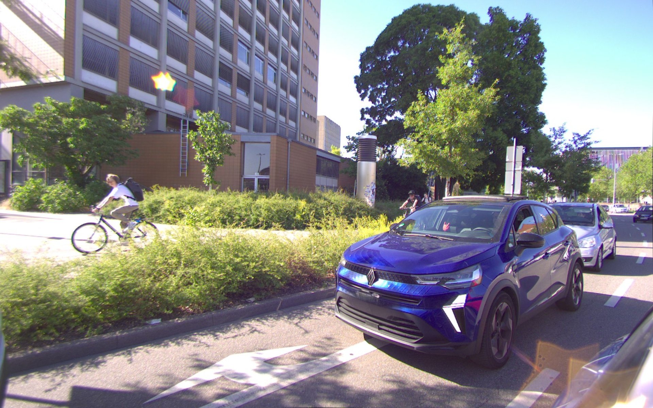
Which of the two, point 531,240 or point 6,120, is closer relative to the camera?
point 531,240

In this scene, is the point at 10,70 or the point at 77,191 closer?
the point at 10,70

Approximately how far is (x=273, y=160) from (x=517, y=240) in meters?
18.8

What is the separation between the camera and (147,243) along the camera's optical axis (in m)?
4.68

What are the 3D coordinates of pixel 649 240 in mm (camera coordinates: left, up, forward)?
(-14093, -1692, 14553)

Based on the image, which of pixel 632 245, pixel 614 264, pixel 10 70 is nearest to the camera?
pixel 10 70

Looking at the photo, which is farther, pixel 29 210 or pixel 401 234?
pixel 29 210

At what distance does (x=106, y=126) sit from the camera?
61.4 feet

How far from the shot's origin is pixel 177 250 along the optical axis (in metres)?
4.72

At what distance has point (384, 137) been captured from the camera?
117ft

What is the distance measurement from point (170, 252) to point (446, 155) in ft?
25.8

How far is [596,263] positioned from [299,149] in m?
19.1

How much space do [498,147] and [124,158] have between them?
92.8 ft

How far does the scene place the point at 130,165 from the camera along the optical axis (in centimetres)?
2399

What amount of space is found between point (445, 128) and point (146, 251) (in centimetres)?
713

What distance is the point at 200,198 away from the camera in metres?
14.7

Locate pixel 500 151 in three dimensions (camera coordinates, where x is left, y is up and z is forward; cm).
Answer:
(-1409, 369, 2666)

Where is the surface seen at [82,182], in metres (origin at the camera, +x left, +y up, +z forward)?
(14.36, 1.00, 20.22)

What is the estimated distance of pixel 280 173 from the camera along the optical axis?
862 inches

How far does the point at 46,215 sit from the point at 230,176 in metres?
9.63

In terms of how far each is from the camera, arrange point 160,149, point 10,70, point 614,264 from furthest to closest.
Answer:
point 160,149 → point 614,264 → point 10,70

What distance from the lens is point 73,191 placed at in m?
19.0

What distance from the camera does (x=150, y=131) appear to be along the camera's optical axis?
2355cm
